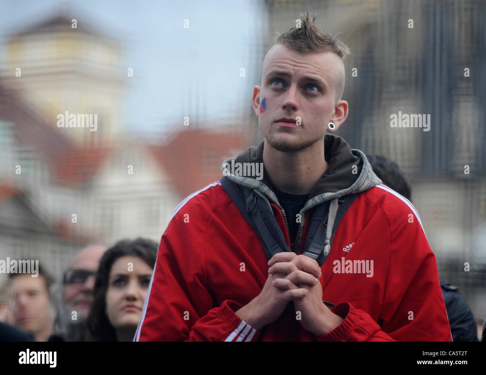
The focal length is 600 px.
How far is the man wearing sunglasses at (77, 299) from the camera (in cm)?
243.9
